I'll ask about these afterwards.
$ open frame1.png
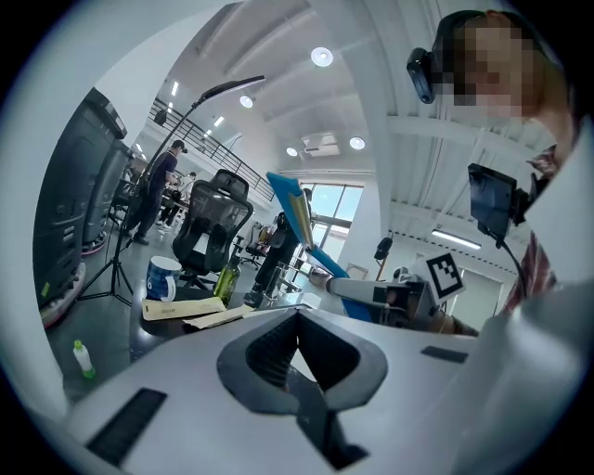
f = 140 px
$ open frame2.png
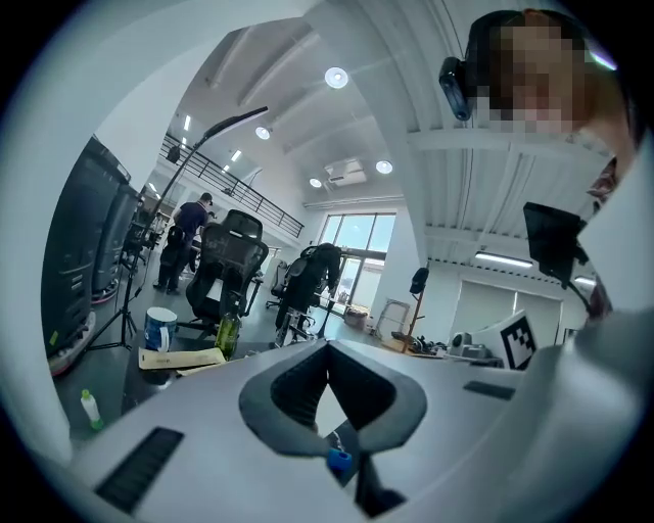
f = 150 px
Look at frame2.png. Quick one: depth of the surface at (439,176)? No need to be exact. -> 1.6 m
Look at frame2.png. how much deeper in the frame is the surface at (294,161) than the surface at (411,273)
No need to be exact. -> 1.7 m
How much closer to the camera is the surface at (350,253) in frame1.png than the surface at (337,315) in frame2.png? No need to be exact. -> 0.7 m
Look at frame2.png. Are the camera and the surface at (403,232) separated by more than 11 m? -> nope
